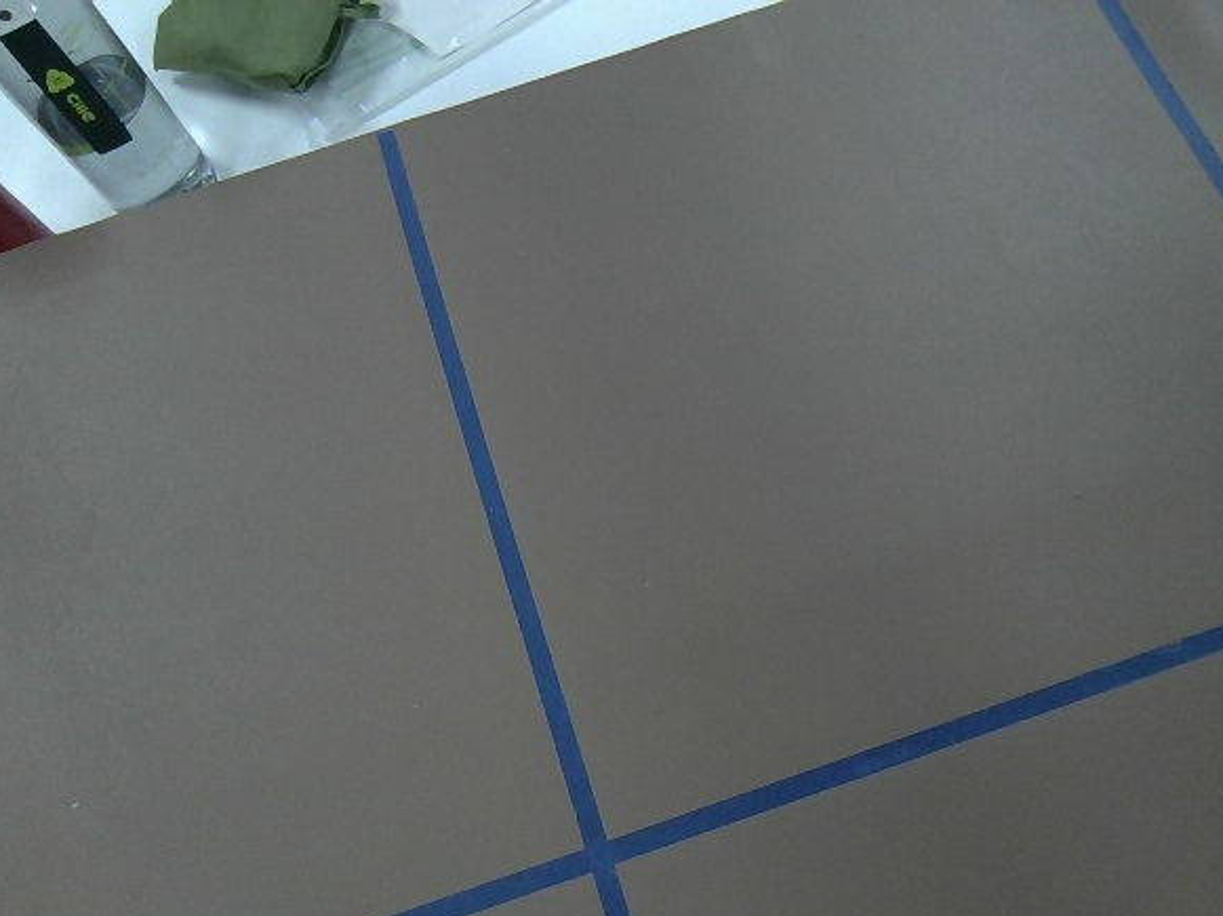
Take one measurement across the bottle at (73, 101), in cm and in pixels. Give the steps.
True size ≈ 6.3 cm
Endpoints: (43, 130), (128, 51)
Size in pixels = √((128 − 43)² + (130 − 51)²) = 116 px
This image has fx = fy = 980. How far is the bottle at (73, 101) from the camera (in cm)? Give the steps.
Distance from the camera = focal length × true size ÷ size in pixels = 980 × 6.3 ÷ 116 = 53.2 cm
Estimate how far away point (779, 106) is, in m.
0.53
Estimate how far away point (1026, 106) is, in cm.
51.7
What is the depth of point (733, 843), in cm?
41.1
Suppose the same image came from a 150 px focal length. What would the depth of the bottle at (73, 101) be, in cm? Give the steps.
Distance from the camera = focal length × true size ÷ size in pixels = 150 × 6.3 ÷ 116 = 8.1 cm
